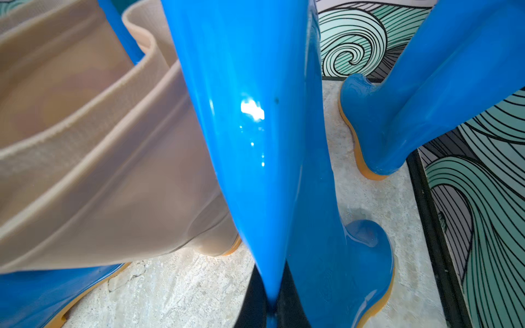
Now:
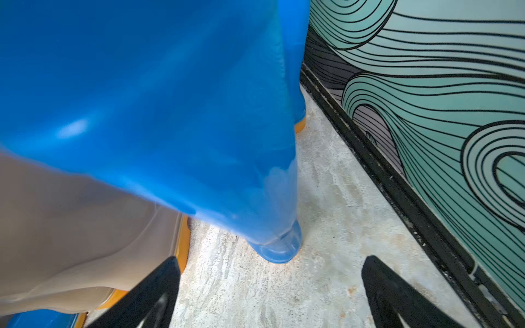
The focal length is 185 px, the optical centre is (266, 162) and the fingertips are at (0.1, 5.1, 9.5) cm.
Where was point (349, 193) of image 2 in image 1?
[406, 271]
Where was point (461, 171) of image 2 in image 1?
out of view
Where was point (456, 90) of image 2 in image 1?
out of view
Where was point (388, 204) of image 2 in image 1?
[441, 306]
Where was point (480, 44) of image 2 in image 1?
out of view
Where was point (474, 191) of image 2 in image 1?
out of view
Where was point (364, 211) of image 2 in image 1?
[415, 297]
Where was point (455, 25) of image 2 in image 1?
out of view
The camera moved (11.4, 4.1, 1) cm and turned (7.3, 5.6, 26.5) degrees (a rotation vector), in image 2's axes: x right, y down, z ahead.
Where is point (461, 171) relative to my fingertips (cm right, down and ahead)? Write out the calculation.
Match in image 1: out of view, so can't triangulate
Depth ≈ 21.9 cm
Right of the camera = (x - centre x) * depth / focal length = (461 - 266) * 21.9 / 185 = 23.1 cm
Down from the camera = (y - centre y) * depth / focal length = (171 - 162) * 21.9 / 185 = 1.1 cm
From the fingertips = (right, down, depth) - fingertips = (23.1, 1.1, 21.9) - (0.1, 5.1, 9.5) = (23.0, -4.0, 12.4) cm
Between the fingers? no
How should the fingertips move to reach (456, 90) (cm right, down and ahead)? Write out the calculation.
Match in image 1: out of view, so can't triangulate
Depth ≈ 19.5 cm
Right of the camera ≈ 20.2 cm
Down from the camera ≈ -7.2 cm
From the fingertips = (right, down, depth) - fingertips = (20.2, -7.2, 19.5) - (0.1, 5.1, 9.5) = (20.1, -12.3, 10.0) cm
Between the fingers? no
